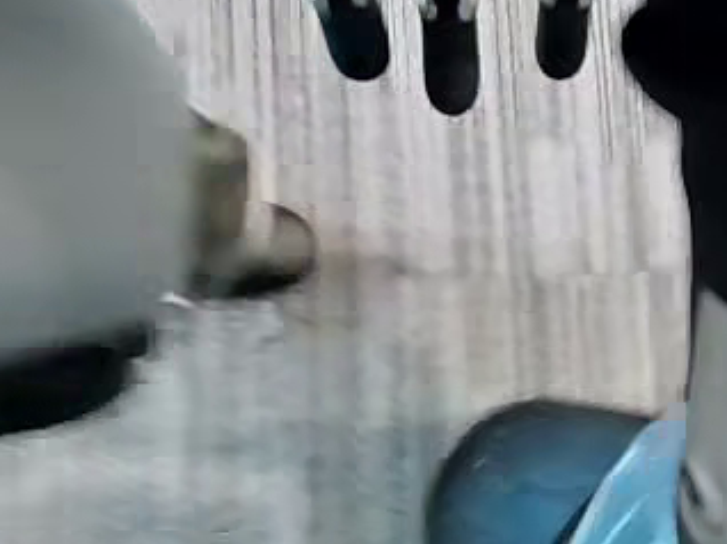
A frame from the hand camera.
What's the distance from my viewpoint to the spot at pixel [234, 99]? 50.2 cm, roughly.
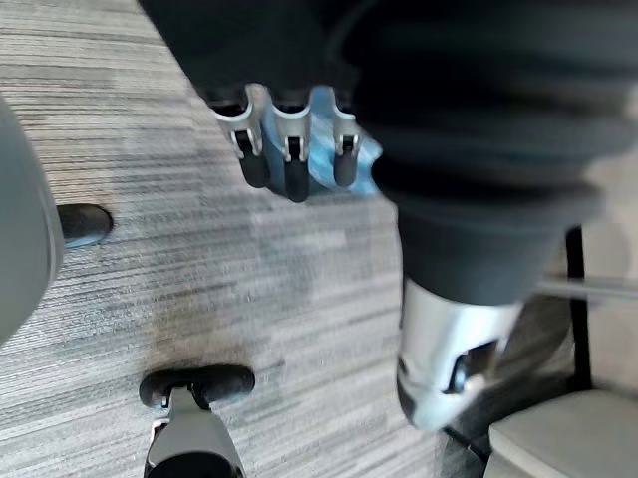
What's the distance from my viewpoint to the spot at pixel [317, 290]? 66.4 cm, roughly.
